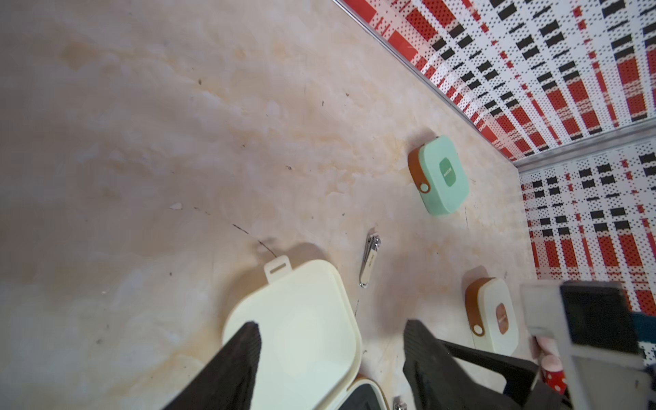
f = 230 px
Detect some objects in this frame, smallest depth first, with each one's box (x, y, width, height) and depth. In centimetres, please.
white plastic cutting board: [223, 256, 138, 154]; 19.9 cm
nail clipper: [359, 232, 22, 56]; 26.3 cm
mint green square case: [408, 136, 61, 79]; 33.9 cm

